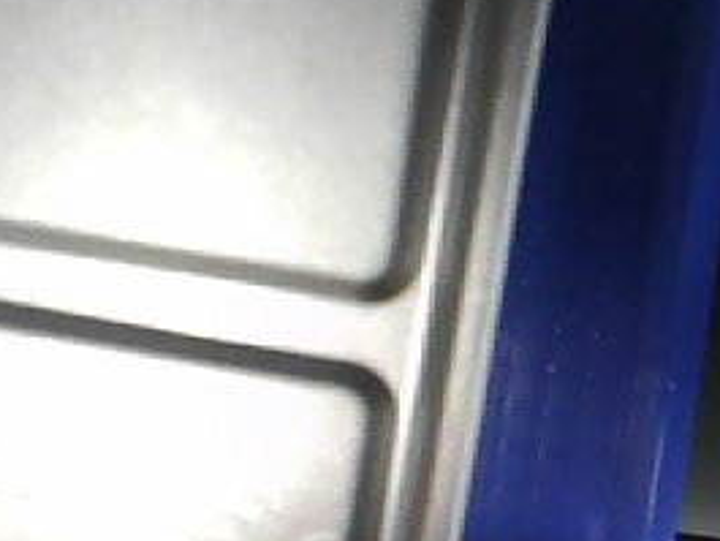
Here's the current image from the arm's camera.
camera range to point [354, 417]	4.9 inches
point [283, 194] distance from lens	4.8 inches
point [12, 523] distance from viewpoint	5.1 inches
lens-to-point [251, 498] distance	5.0 inches
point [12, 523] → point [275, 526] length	1.0 inches
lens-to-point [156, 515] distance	5.0 inches
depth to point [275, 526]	5.0 inches
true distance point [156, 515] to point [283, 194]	1.3 inches
